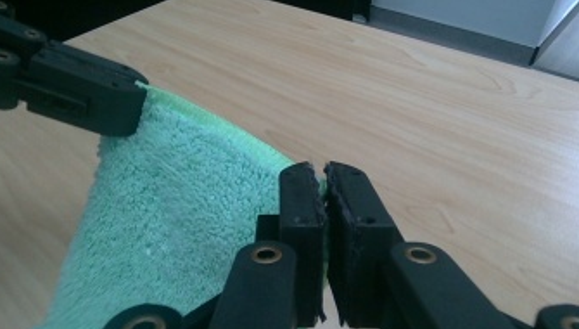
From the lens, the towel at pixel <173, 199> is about 13.9 cm away.
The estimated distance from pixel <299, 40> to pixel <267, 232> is 36.5 cm.
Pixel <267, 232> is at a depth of 8.6 cm.
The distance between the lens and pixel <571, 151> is 26.6 cm.
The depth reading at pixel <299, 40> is 41.8 cm.
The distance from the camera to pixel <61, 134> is 31.9 cm.
